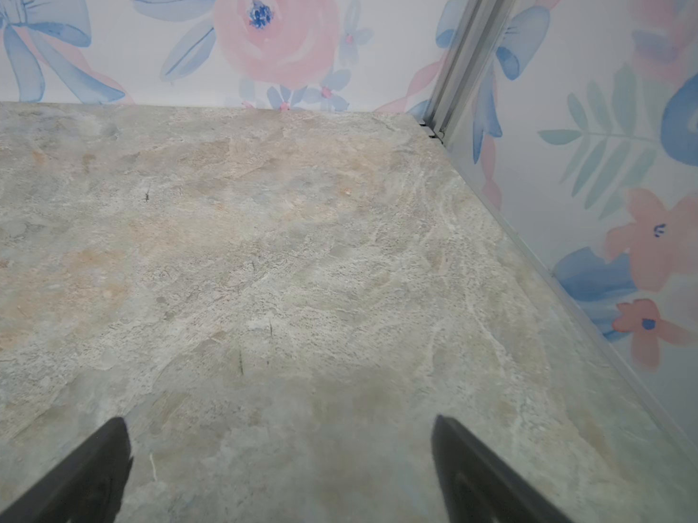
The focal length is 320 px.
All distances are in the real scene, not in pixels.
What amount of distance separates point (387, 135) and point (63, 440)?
38.2 centimetres

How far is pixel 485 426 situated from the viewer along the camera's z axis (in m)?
0.196

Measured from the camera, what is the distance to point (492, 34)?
15.92 inches

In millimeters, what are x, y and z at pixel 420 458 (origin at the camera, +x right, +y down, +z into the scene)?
(33, 93, 174)

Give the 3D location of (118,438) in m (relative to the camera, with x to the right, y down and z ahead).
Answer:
(-0.059, 0.043, 0.073)

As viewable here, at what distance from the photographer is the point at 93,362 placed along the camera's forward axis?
0.153 metres

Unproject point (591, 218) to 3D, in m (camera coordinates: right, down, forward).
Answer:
(0.208, -0.037, 0.334)

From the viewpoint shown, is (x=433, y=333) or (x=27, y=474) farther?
(x=433, y=333)

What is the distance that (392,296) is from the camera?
23.7 cm

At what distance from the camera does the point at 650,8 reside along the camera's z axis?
28.7 cm

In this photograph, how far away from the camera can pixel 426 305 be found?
0.239 m

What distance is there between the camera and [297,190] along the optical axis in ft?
0.946

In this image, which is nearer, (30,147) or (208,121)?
(30,147)

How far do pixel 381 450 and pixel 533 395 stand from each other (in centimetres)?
10.2

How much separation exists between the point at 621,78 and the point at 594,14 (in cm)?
6.3

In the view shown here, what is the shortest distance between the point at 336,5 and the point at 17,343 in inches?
16.32

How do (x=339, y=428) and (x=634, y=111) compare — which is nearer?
(x=339, y=428)

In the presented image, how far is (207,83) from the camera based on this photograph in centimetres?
36.2

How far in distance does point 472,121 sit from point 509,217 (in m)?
0.133

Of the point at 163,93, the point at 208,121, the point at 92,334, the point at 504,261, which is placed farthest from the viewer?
the point at 163,93

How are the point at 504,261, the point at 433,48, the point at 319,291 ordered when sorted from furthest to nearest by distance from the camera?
the point at 433,48, the point at 504,261, the point at 319,291

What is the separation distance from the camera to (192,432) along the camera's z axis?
0.486ft

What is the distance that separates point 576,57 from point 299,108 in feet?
0.932
